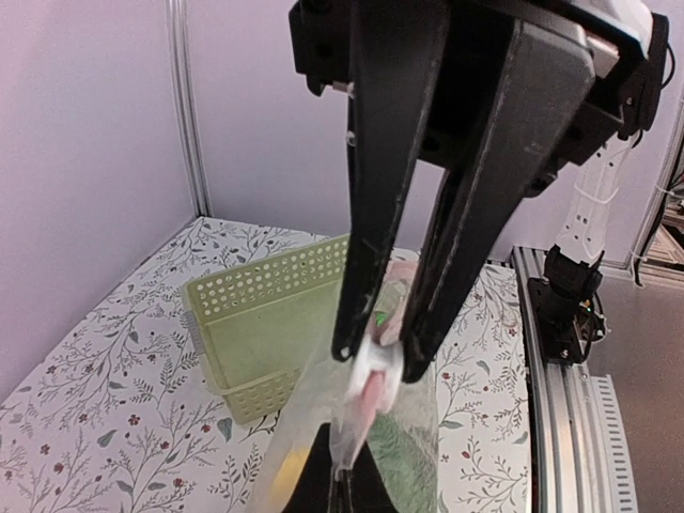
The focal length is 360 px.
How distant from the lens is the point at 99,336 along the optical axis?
0.49 metres

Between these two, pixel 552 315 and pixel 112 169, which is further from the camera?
pixel 112 169

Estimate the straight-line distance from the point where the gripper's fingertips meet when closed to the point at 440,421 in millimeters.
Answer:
357

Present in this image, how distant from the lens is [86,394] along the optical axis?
1.309 ft

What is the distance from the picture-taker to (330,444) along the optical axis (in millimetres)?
77

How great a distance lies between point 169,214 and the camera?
759 millimetres

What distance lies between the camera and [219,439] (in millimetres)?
370

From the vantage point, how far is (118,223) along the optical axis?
0.61 meters

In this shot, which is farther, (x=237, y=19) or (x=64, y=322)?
(x=237, y=19)

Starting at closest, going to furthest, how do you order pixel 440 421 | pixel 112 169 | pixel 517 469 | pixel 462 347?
1. pixel 517 469
2. pixel 440 421
3. pixel 462 347
4. pixel 112 169

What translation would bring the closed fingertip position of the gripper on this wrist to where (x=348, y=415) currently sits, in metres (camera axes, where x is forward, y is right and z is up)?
(-0.022, 0.002, 0.017)

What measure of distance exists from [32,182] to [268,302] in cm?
42.8

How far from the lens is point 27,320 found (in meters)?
0.42

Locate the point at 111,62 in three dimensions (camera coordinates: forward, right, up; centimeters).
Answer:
(50.6, -40.6, 33.9)

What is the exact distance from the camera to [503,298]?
57.8cm

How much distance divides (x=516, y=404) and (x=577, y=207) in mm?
263

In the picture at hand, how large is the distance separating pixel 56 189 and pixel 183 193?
352 millimetres

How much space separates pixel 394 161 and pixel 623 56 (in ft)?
0.25

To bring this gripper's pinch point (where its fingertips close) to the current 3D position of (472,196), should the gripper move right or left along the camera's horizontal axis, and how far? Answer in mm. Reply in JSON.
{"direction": "right", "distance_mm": 24}

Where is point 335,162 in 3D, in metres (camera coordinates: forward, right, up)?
(0.722, -0.007, 0.179)

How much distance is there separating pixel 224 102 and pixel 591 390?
0.85 m

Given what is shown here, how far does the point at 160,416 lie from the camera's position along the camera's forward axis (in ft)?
1.28

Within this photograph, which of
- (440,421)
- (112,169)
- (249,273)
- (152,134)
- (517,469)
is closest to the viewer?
(517,469)

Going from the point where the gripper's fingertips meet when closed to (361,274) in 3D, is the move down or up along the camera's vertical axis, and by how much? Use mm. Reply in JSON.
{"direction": "up", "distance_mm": 48}

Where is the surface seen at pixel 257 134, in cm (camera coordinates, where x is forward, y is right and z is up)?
(73.3, -17.3, 24.9)

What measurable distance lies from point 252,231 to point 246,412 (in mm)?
454

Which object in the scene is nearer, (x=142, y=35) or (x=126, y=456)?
(x=126, y=456)
